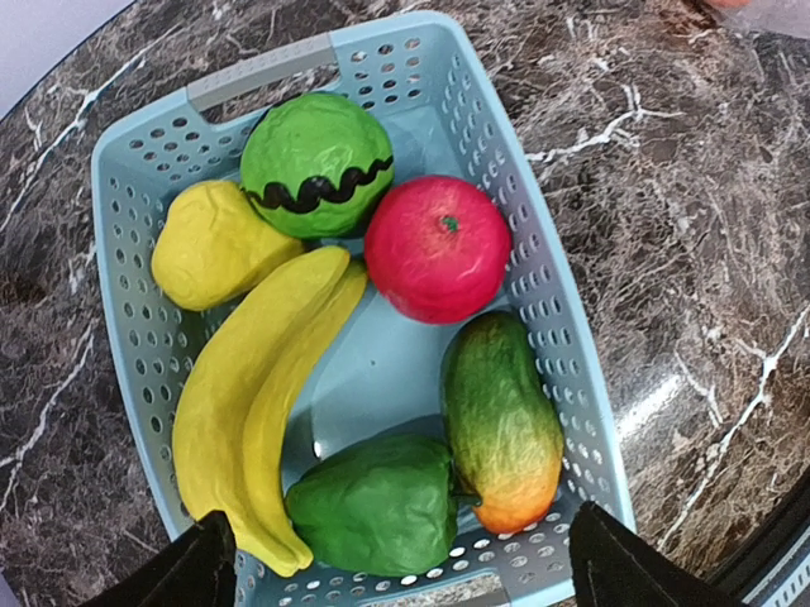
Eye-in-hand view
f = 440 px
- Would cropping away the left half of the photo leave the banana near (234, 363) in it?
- No
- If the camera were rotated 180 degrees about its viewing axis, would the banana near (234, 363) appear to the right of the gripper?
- Yes
